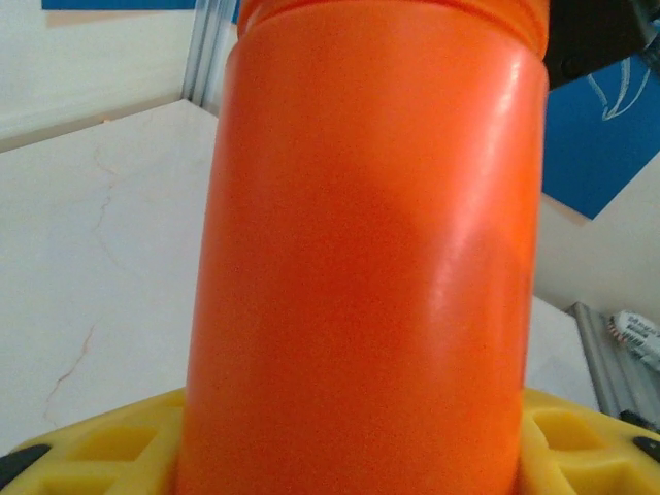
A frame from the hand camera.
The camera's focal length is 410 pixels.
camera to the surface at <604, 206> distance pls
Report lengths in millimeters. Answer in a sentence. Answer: It's roughly 576mm from the lens.
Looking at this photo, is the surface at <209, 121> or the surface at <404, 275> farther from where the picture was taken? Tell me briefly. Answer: the surface at <209, 121>
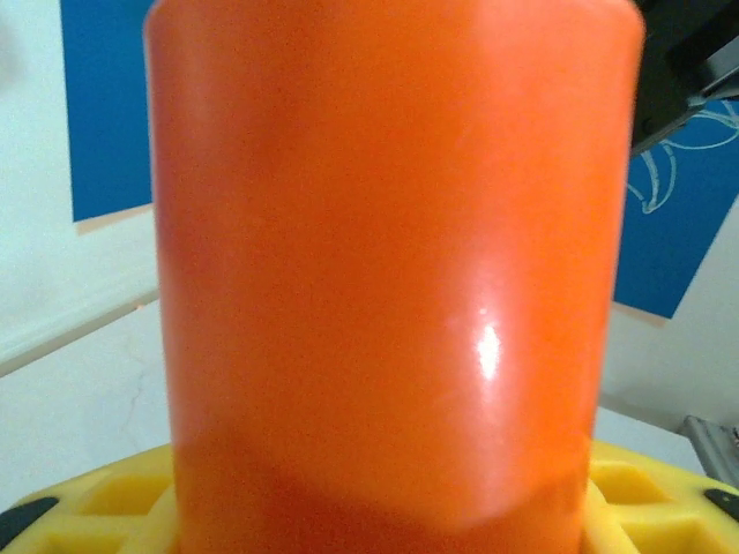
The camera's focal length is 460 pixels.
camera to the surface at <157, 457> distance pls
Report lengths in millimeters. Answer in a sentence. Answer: It's roughly 72mm from the lens.
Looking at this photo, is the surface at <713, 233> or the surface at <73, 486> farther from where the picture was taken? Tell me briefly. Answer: the surface at <713, 233>
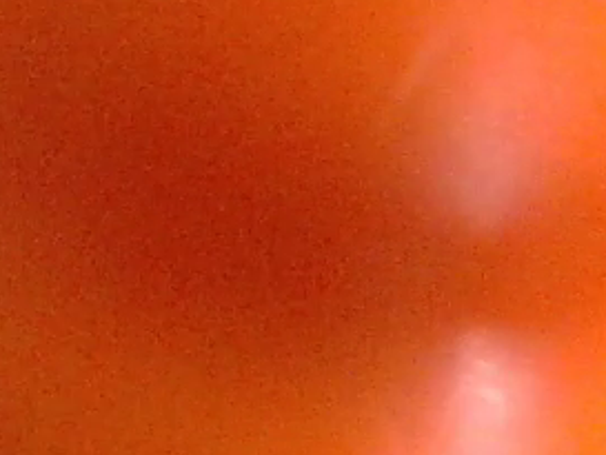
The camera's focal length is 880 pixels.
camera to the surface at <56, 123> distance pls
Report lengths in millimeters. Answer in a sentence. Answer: It's roughly 45mm from the lens.
